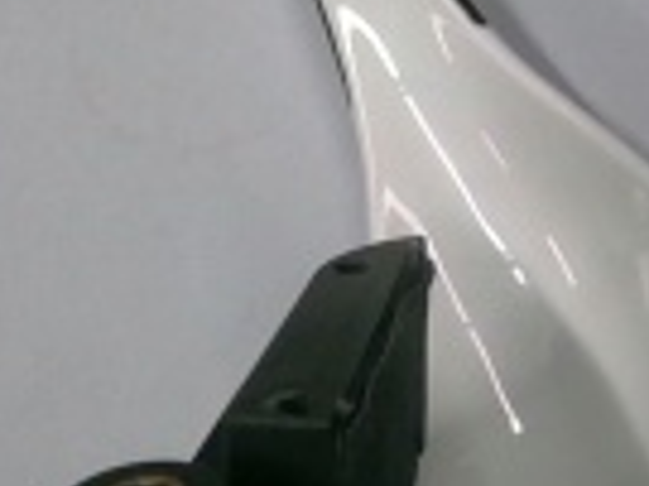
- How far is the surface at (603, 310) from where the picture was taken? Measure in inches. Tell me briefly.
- Seen from the camera, the surface at (603, 310) lies at a depth of 4 inches.
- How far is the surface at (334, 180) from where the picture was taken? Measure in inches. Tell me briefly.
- Seen from the camera, the surface at (334, 180) lies at a depth of 5 inches.
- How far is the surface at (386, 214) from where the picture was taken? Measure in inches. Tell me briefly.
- Seen from the camera, the surface at (386, 214) lies at a depth of 5 inches.
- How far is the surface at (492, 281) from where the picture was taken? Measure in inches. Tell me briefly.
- Seen from the camera, the surface at (492, 281) lies at a depth of 4 inches.
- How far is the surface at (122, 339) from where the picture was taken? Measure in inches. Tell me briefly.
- Seen from the camera, the surface at (122, 339) lies at a depth of 5 inches.
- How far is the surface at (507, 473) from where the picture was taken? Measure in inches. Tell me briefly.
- Seen from the camera, the surface at (507, 473) lies at a depth of 4 inches.
